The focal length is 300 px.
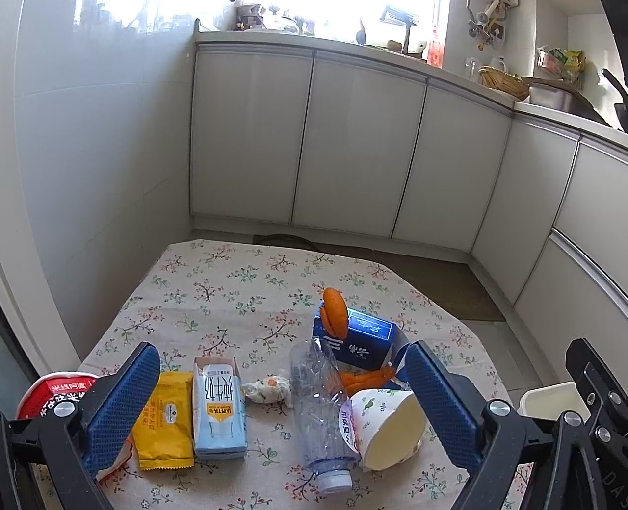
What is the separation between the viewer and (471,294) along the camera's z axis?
3.551 ft

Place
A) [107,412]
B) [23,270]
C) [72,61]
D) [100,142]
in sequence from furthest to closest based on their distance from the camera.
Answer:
[100,142]
[72,61]
[23,270]
[107,412]

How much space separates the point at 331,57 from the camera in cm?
83.8

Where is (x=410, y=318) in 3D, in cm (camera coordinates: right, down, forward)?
(16.8, 10.9, 49.7)

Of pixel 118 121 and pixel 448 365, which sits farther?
pixel 118 121

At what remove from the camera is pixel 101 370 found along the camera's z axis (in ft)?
0.96

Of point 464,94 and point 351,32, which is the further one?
point 351,32

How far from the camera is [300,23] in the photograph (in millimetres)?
1227

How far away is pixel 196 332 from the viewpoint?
387mm

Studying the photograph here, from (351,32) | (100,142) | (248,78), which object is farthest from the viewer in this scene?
(351,32)

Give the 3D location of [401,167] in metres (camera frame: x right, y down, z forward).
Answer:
(0.321, -0.314, 1.038)

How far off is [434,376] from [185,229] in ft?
3.64

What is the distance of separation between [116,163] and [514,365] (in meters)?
1.23

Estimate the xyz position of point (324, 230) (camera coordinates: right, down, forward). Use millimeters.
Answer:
(39, -96, 1172)

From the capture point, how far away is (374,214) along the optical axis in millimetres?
1130

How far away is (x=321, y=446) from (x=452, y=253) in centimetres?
117.6

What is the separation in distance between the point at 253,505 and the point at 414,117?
1.11m

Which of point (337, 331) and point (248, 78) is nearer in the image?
point (337, 331)

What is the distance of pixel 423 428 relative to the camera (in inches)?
9.63

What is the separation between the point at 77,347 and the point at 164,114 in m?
0.65

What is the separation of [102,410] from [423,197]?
117.3cm

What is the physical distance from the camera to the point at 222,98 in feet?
2.92

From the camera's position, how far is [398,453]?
0.23 m
